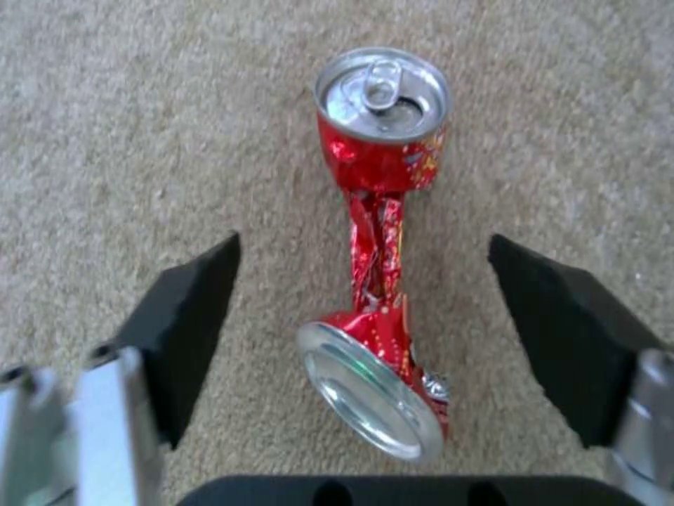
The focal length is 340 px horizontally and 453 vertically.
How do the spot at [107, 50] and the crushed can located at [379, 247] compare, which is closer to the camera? In the comparison between the spot at [107, 50] and the crushed can located at [379, 247], the closer to the camera is the crushed can located at [379, 247].
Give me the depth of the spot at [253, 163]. From the lens, the spot at [253, 163] is about 6.1 inches away.
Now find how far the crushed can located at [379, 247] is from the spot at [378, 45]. A string stretched from the spot at [378, 45] to the crushed can located at [379, 247] would measure 3.1 inches.
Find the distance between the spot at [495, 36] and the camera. As far as I can tell, the spot at [495, 36] is 5.8 inches from the camera.
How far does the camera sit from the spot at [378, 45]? The z-distance from the camera to the spot at [378, 45] is 6.1 inches.
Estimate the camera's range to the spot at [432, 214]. The z-distance from the camera to the spot at [432, 214] is 5.5 inches.
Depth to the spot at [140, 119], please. The distance between the camera and the spot at [140, 119] comes out to 6.6 inches.
